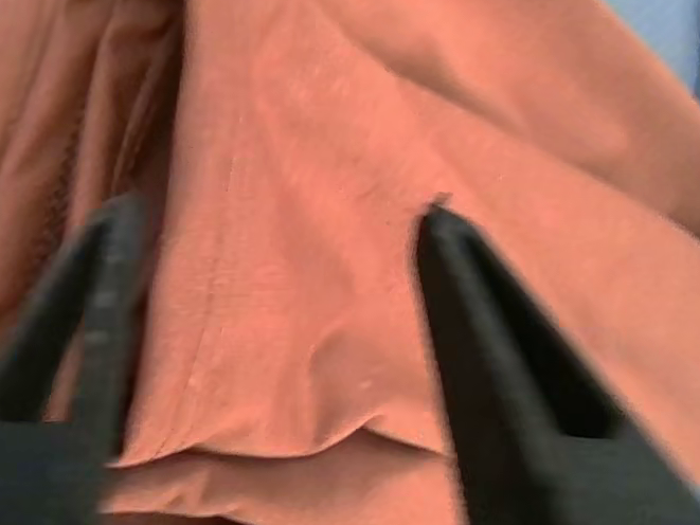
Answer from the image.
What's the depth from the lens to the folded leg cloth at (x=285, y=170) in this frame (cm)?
18.9cm.
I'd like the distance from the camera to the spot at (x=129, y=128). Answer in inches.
6.7in.
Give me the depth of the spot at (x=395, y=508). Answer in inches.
7.8in.
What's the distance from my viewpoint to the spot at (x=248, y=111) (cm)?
17.4cm.
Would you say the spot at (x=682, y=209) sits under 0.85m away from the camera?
Yes.
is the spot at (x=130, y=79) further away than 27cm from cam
No.
